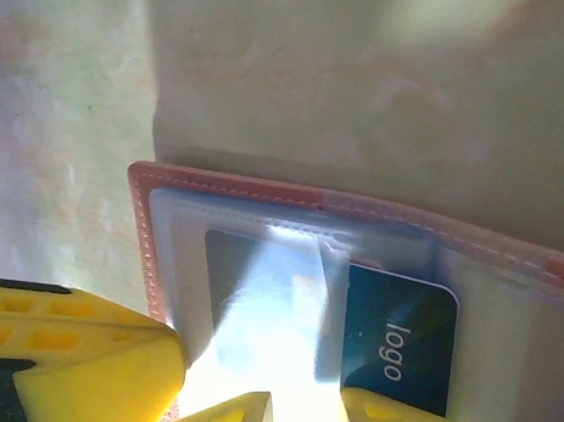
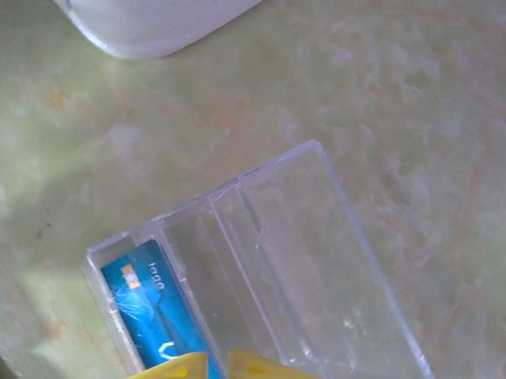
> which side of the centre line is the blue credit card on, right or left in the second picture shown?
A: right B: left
B
